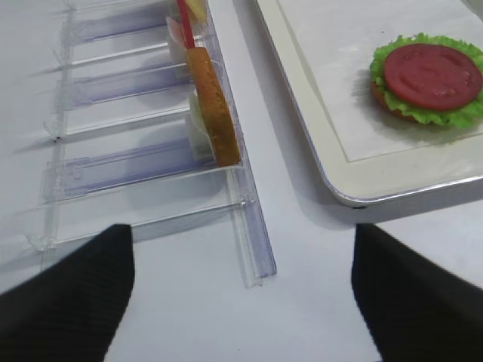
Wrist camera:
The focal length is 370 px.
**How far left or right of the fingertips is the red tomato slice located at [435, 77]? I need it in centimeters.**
Right: 17 centimeters.

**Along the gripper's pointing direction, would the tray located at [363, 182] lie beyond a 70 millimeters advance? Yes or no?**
Yes.

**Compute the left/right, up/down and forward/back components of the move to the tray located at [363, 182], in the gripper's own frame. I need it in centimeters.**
Right: 10 centimeters / down: 6 centimeters / forward: 18 centimeters.

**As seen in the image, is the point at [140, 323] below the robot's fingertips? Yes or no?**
Yes.

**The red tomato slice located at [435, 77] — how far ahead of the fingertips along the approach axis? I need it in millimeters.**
235 millimeters.

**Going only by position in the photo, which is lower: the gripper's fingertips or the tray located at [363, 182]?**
The gripper's fingertips.

